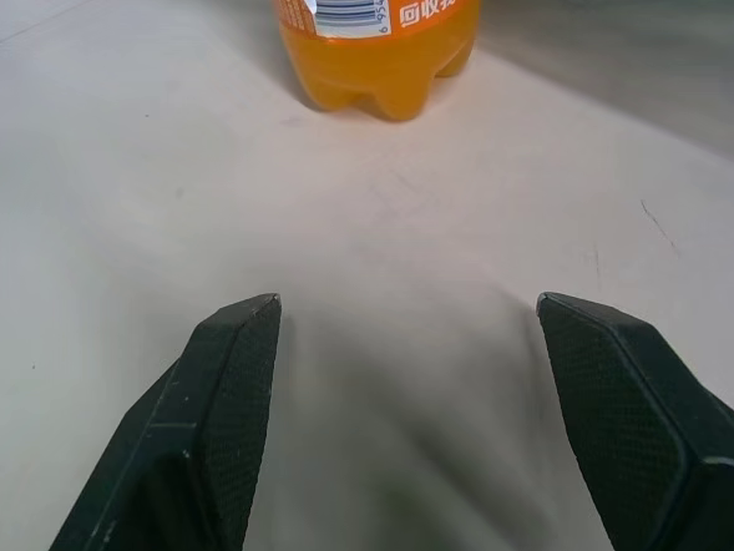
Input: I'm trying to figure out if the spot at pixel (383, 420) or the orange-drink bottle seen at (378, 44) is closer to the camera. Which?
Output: spot at pixel (383, 420)
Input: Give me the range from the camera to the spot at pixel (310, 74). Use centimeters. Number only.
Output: 14.2
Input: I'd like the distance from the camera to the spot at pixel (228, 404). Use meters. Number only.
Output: 0.068
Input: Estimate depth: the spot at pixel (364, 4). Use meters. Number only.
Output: 0.121
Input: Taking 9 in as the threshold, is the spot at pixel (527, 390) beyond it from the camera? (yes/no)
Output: no
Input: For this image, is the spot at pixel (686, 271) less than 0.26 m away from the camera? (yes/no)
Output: yes
